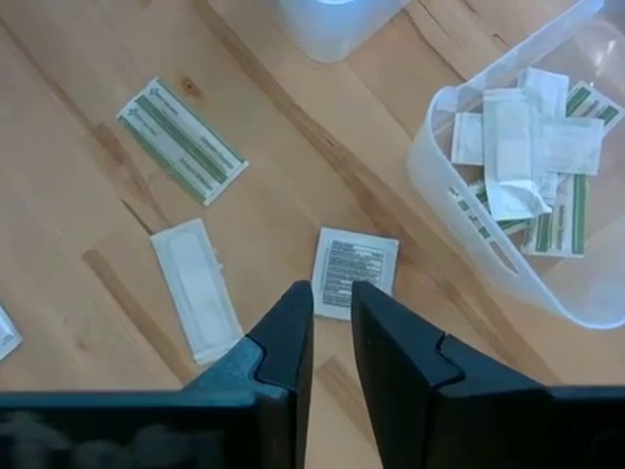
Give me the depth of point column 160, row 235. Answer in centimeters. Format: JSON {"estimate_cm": 27.3}
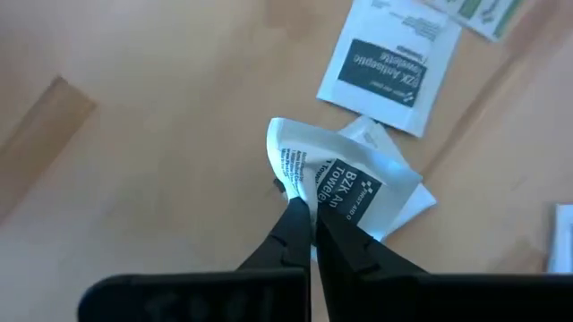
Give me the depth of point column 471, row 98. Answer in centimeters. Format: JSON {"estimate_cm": 13.8}
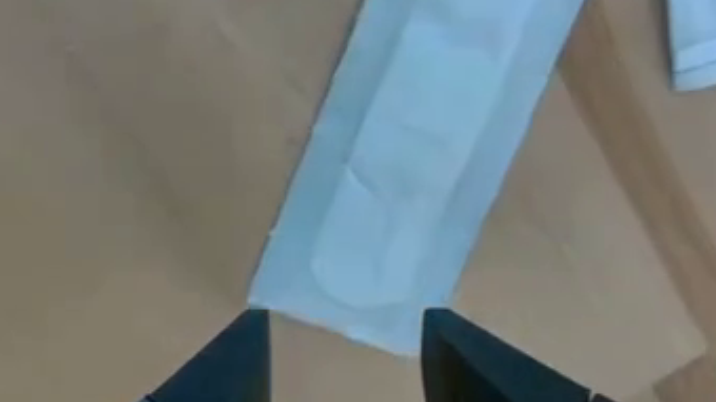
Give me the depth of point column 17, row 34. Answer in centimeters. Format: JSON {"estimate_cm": 10.7}
